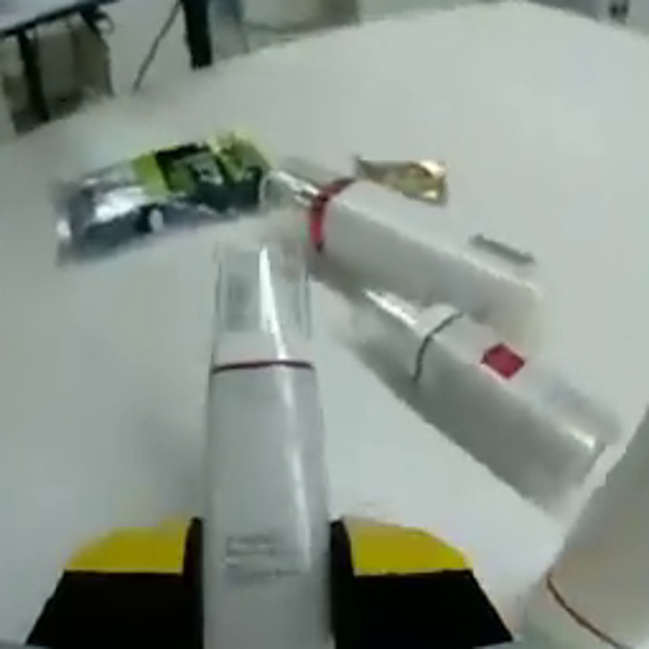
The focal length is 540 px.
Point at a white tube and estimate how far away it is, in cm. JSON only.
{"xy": [265, 551], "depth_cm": 10.2}
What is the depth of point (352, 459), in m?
0.201
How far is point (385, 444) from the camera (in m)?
0.204
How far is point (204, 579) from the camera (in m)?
0.099
